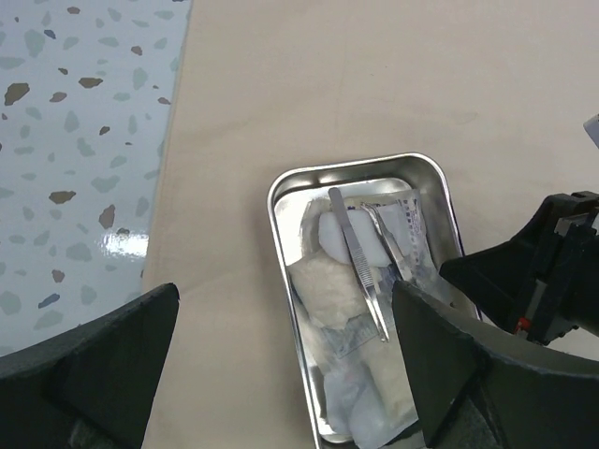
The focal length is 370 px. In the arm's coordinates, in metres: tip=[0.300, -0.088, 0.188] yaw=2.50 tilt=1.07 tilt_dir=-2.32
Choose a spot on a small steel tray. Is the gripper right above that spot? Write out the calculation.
Small steel tray: pixel (410, 170)
Spot straight below the gripper: (254, 298)
Error right in the image ≈ 0.144 m
Error up in the image ≈ 0.121 m
Image right, in the arm's axes = (cos(yaw), sin(yaw)) = (cos(2.50), sin(2.50)) = (-0.801, 0.598)
Image up, in the arm's axes = (-sin(yaw), cos(yaw)) = (-0.598, -0.801)
Move = error right × image right + error up × image up = 0.144 × (-0.801, 0.598) + 0.121 × (-0.598, -0.801) = (-0.188, -0.011) m
Target = tip + move = (0.300, -0.088) + (-0.188, -0.011) = (0.112, -0.099) m
Length of the move = √((-0.188)² + (-0.011)²) = 0.188 m
Lined up (within 0.02 m)? 0.188 ≥ 0.02, so no
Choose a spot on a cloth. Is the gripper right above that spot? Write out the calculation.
Cloth: pixel (483, 86)
Spot straight below the gripper: (254, 298)
Error right in the image ≈ 0.250 m
Error up in the image ≈ 0.237 m
Image right, in the arm's axes = (cos(yaw), sin(yaw)) = (cos(2.50), sin(2.50)) = (-0.801, 0.598)
Image up, in the arm's axes = (-sin(yaw), cos(yaw)) = (-0.598, -0.801)
Move = error right × image right + error up × image up = 0.250 × (-0.801, 0.598) + 0.237 × (-0.598, -0.801) = (-0.342, -0.040) m
Target = tip + move = (0.300, -0.088) + (-0.342, -0.040) = (-0.042, -0.128) m
Length of the move = √((-0.342)² + (-0.040)²) = 0.344 m
Lined up (within 0.02 m)? 0.344 ≥ 0.02, so no
